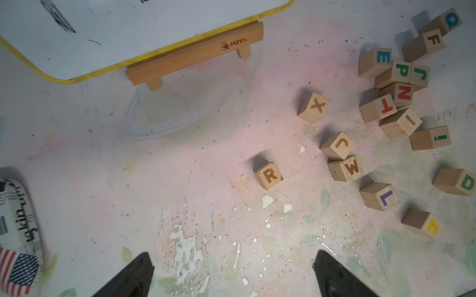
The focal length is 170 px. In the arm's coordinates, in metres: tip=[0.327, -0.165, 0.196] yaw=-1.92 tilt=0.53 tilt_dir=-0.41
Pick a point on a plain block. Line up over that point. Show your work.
Plain block: at (314, 105)
Where the gripper would land: (228, 199)
Offset right in the picture ≈ 0.128 m
Offset up in the picture ≈ 0.134 m
Picture right, in the arm's axes = (cos(yaw), sin(yaw)) = (cos(-1.92), sin(-1.92)) = (-0.342, -0.940)
Picture up, in the arm's axes = (-sin(yaw), cos(yaw)) = (0.940, -0.342)
Move = offset right * picture right + offset up * picture up = 0.128 * (-0.342, -0.940) + 0.134 * (0.940, -0.342) = (0.082, -0.166) m
Target = tip + move = (0.327, -0.165) + (0.082, -0.166) = (0.409, -0.331) m
Distance to move = sqrt(0.082^2 + (-0.166)^2) = 0.185 m
Lined up before moving (within 0.02 m)? 0.185 >= 0.02, so no
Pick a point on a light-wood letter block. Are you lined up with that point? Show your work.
Light-wood letter block: at (375, 62)
Where the gripper would land: (228, 199)
Offset right in the picture ≈ 0.221 m
Offset up in the picture ≈ 0.196 m
Picture right, in the arm's axes = (cos(yaw), sin(yaw)) = (cos(-1.92), sin(-1.92)) = (-0.342, -0.940)
Picture up, in the arm's axes = (-sin(yaw), cos(yaw)) = (0.940, -0.342)
Move = offset right * picture right + offset up * picture up = 0.221 * (-0.342, -0.940) + 0.196 * (0.940, -0.342) = (0.109, -0.275) m
Target = tip + move = (0.327, -0.165) + (0.109, -0.275) = (0.436, -0.440) m
Distance to move = sqrt(0.109^2 + (-0.275)^2) = 0.296 m
Lined up (within 0.02 m)? 0.296 >= 0.02, so no
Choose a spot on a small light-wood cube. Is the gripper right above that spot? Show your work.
Small light-wood cube: at (424, 224)
Where the gripper would land: (228, 199)
Offset right in the picture ≈ 0.293 m
Offset up in the picture ≈ -0.032 m
Picture right, in the arm's axes = (cos(yaw), sin(yaw)) = (cos(-1.92), sin(-1.92)) = (-0.342, -0.940)
Picture up, in the arm's axes = (-sin(yaw), cos(yaw)) = (0.940, -0.342)
Move = offset right * picture right + offset up * picture up = 0.293 * (-0.342, -0.940) + (-0.032) * (0.940, -0.342) = (-0.130, -0.264) m
Target = tip + move = (0.327, -0.165) + (-0.130, -0.264) = (0.197, -0.429) m
Distance to move = sqrt((-0.130)^2 + (-0.264)^2) = 0.294 m
Lined up (within 0.02 m)? 0.294 >= 0.02, so no
